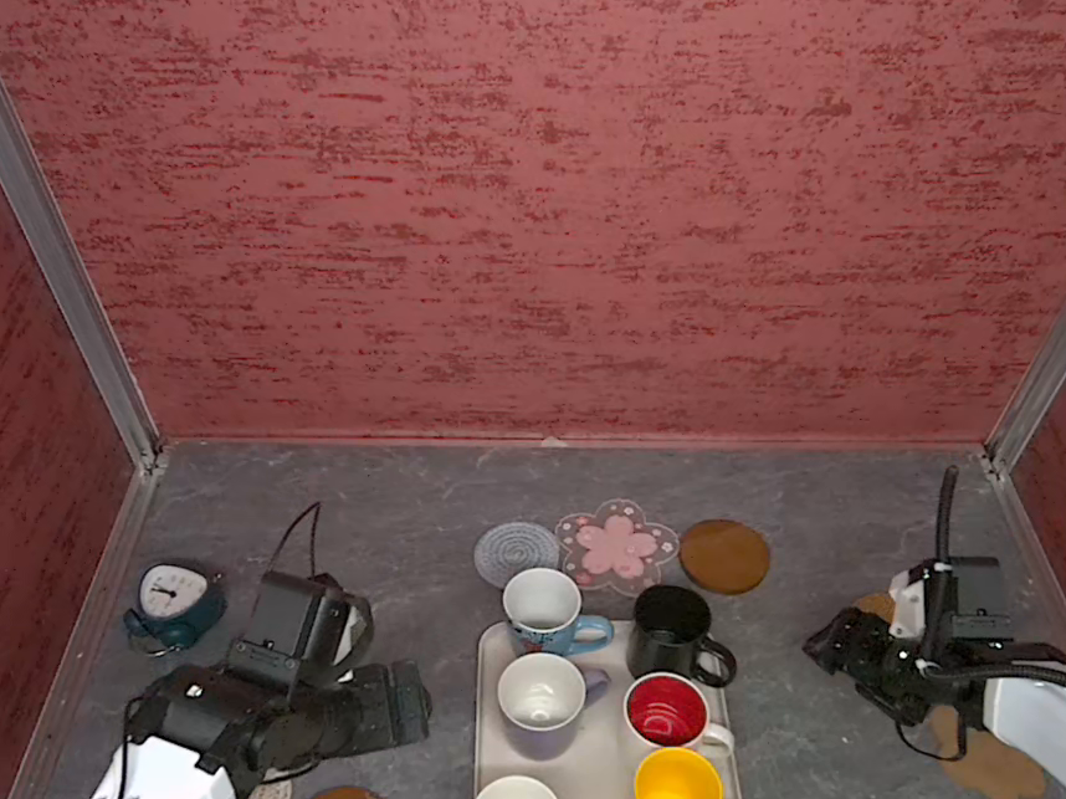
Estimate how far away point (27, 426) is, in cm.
100.3
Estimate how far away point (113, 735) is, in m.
0.97
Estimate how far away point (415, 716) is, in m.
0.72
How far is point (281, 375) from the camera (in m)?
1.19
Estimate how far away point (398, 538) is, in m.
1.14
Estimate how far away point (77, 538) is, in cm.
112.0
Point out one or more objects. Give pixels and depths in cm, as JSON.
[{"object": "brown wooden coaster", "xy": [726, 557], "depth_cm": 111.7}, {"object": "grey round coaster", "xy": [503, 551], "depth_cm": 111.9}, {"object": "lavender mug", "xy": [542, 697], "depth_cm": 97.0}, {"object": "black mug", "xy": [669, 620], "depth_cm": 95.4}, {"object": "yellow mug", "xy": [676, 793], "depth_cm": 89.5}, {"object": "pink flower coaster", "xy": [620, 548], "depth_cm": 112.7}]
